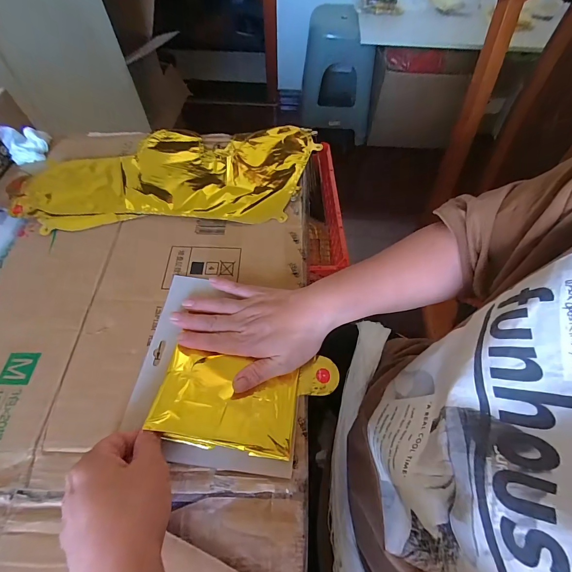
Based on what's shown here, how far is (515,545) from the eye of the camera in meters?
0.16

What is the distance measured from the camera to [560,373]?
18.5 centimetres

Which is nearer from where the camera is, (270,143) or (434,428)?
(434,428)

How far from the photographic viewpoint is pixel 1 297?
0.37 meters

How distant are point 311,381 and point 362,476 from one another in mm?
140

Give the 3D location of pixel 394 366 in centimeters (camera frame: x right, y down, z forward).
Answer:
(16.2, 12.1, 47.0)

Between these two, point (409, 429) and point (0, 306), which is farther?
point (0, 306)

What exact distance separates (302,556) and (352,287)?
0.23m

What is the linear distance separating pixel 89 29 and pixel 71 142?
0.82 metres

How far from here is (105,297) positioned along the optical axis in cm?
37.0

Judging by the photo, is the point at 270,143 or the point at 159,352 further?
the point at 270,143

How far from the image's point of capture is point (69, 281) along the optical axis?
38.2 centimetres

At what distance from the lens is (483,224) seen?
11.99 inches

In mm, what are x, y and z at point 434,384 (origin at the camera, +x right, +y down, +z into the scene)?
(144, 96, 306)

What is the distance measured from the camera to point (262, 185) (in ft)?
1.52

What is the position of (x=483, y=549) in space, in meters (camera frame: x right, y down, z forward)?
(0.108, 0.144, 0.172)

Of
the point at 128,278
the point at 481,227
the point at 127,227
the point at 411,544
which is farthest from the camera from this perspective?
the point at 127,227

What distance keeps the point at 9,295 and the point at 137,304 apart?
154 mm

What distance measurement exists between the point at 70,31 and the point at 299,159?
1.09 m

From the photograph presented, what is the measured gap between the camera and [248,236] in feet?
1.38

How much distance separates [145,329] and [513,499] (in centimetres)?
33.7

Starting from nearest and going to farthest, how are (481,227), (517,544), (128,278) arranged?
(517,544)
(481,227)
(128,278)

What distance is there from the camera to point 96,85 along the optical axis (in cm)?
119.9
